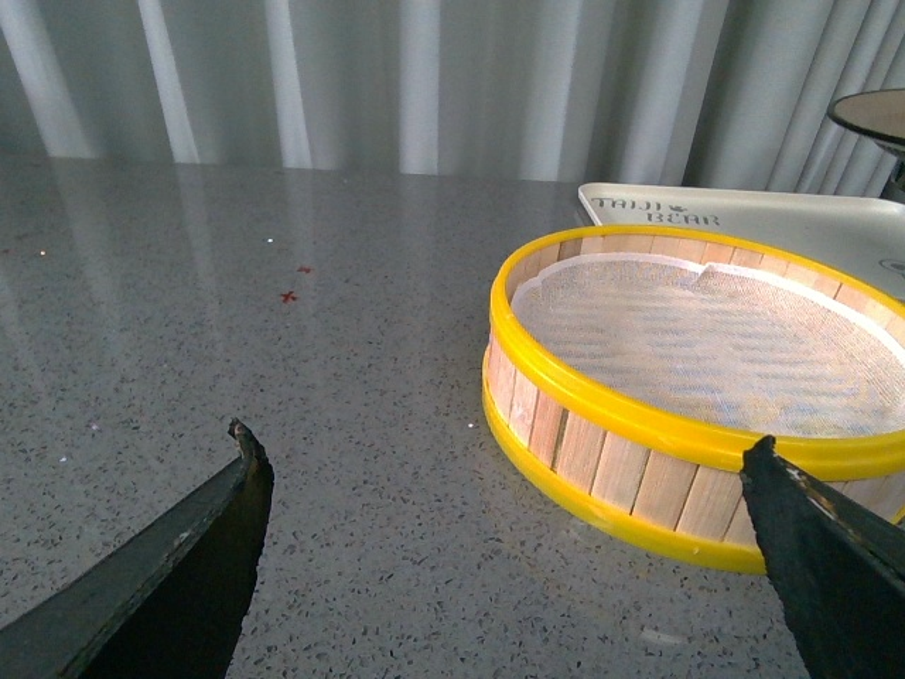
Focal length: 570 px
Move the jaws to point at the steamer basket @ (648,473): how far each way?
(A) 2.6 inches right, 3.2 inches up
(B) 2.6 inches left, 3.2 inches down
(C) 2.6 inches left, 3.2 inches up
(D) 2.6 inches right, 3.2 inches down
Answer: D
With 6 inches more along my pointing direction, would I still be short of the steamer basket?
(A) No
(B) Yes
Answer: A
